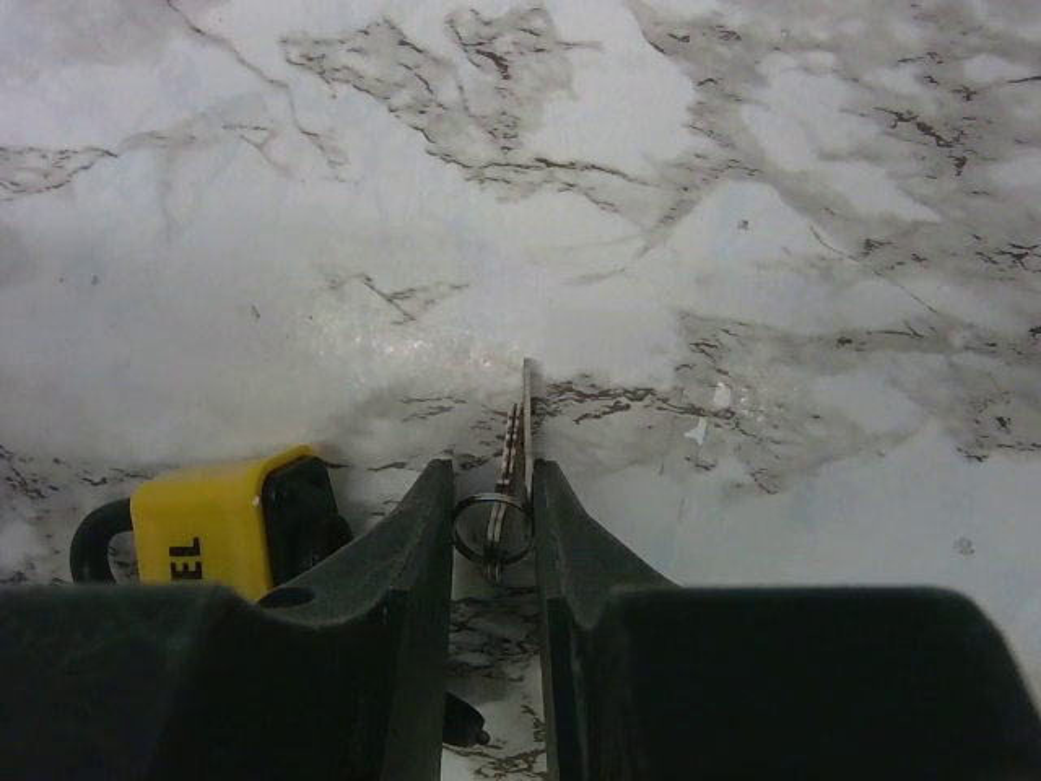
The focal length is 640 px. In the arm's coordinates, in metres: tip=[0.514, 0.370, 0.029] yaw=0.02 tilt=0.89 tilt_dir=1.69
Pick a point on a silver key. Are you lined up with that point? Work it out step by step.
Silver key: at (518, 427)
Where the gripper would land if lowered vertically: (501, 476)
Error right in the image ≈ 0.004 m
Error up in the image ≈ 0.012 m
Image right, in the arm's axes = (cos(yaw), sin(yaw)) = (cos(0.02), sin(0.02)) = (1.000, 0.020)
Image up, in the arm's axes = (-sin(yaw), cos(yaw)) = (-0.020, 1.000)
Move = error right × image right + error up × image up = 0.004 × (1.000, 0.020) + 0.012 × (-0.020, 1.000) = (0.004, 0.012) m
Goal = tip + move = (0.514, 0.370) + (0.004, 0.012) = (0.518, 0.382) m
Distance to move = √(0.004² + 0.012²) = 0.013 m
Lined up (within 0.02 m)? 0.013 < 0.02, so yes
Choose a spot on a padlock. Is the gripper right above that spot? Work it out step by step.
Padlock: at (204, 529)
Where the gripper would land if lowered vertically: (501, 476)
Error right in the image ≈ -0.057 m
Error up in the image ≈ -0.007 m
Image right, in the arm's axes = (cos(yaw), sin(yaw)) = (cos(0.02), sin(0.02)) = (1.000, 0.020)
Image up, in the arm's axes = (-sin(yaw), cos(yaw)) = (-0.020, 1.000)
Move = error right × image right + error up × image up = -0.057 × (1.000, 0.020) + (-0.007) × (-0.020, 1.000) = (-0.057, -0.008) m
Goal = tip + move = (0.514, 0.370) + (-0.057, -0.008) = (0.457, 0.362) m
Distance to move = √((-0.057)² + (-0.008)²) = 0.058 m
Lined up (within 0.02 m)? 0.058 ≥ 0.02, so no
